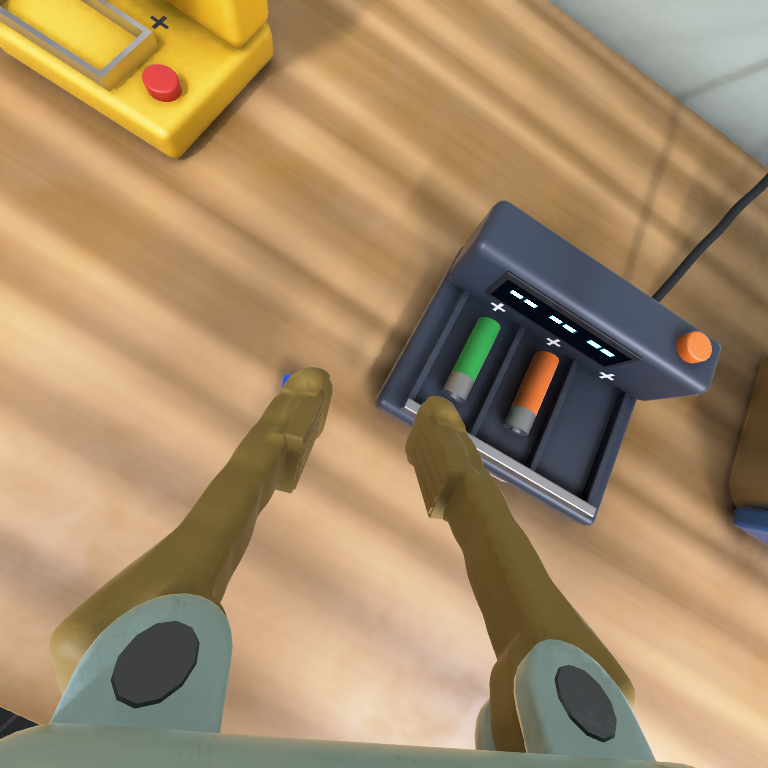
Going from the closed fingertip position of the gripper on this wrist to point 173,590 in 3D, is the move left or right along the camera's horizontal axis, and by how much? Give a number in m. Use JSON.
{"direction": "left", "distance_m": 0.028}

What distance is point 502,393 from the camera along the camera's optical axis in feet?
0.652

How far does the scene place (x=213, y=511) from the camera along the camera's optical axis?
0.222 ft

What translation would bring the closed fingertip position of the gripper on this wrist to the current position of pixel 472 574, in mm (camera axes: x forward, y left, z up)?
(-47, -29, -37)

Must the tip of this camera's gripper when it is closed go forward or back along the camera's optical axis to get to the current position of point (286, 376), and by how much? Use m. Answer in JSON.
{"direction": "forward", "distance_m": 0.047}

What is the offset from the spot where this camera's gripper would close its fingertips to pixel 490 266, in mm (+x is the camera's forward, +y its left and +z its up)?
(36, -60, 73)

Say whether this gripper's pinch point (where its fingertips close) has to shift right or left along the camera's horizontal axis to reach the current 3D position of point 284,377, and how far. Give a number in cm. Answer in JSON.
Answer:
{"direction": "left", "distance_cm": 4.9}

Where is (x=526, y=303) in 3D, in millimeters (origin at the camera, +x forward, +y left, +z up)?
(180, -76, 43)

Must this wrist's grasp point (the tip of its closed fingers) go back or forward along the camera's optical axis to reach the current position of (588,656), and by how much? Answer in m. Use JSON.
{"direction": "back", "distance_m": 0.075}

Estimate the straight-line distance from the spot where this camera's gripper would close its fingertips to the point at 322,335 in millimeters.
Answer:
84

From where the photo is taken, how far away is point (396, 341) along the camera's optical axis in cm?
21.0

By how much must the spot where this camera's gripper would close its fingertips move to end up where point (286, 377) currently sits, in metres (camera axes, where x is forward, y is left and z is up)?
(0.047, 0.047, 0.016)

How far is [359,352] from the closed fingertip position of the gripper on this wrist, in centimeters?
7.7

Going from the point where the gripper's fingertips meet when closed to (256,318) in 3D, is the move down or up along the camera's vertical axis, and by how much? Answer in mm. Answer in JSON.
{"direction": "up", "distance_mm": 51}

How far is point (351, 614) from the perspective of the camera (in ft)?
0.593

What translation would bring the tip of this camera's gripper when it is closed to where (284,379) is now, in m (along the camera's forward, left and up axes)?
(0.047, 0.049, 0.015)

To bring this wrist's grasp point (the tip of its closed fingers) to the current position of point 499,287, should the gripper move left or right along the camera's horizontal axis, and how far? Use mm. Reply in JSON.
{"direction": "right", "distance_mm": 67}
